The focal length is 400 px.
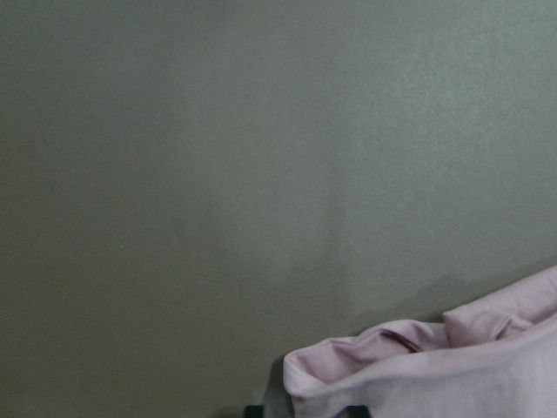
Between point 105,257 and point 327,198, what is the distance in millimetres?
96

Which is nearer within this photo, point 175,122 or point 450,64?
point 175,122

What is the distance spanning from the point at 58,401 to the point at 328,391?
0.341ft

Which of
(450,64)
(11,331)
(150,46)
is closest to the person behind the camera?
(11,331)

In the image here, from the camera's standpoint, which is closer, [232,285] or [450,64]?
[232,285]

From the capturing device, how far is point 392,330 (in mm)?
170

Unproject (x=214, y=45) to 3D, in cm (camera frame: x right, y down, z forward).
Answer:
(-2.8, -7.3, 17.9)

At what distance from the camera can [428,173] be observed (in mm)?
190

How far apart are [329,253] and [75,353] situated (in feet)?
0.360

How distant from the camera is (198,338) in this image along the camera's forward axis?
165mm

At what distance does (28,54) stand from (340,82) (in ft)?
0.439

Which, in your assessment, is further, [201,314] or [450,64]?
[450,64]

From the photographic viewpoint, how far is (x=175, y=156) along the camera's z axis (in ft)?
0.562

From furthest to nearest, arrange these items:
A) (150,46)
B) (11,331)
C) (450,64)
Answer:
(450,64) > (150,46) > (11,331)

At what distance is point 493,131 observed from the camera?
0.651 feet

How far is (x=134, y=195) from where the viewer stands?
16.7 centimetres

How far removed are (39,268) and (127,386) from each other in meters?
0.057

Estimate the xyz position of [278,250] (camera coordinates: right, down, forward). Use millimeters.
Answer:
(0, 17, 175)

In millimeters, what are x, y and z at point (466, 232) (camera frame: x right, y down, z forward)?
(88, 10, 190)

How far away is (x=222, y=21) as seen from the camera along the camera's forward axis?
18.1 cm

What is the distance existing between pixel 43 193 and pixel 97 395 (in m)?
0.082

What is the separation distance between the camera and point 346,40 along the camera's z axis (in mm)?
190

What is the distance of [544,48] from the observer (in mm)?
208
